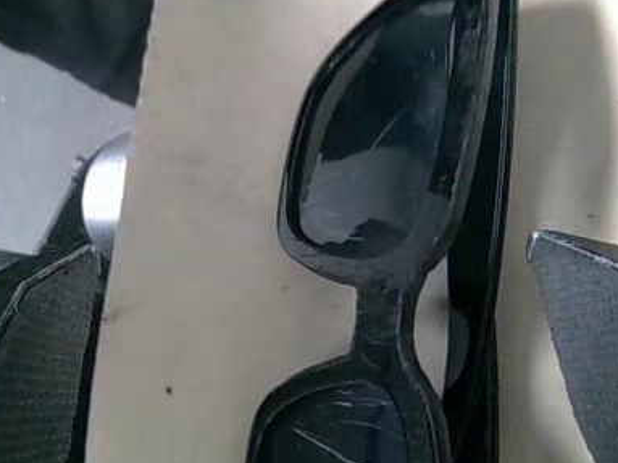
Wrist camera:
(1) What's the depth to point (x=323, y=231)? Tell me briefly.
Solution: Close to 117 mm.
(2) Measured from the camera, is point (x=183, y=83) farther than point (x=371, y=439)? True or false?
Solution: true
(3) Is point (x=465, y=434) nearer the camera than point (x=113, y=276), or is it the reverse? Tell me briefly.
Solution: Point (x=465, y=434), by the look of it.
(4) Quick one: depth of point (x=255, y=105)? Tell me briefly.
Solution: It's roughly 154 mm from the lens.
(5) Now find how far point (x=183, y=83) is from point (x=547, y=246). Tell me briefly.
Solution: Estimated: 107 mm.
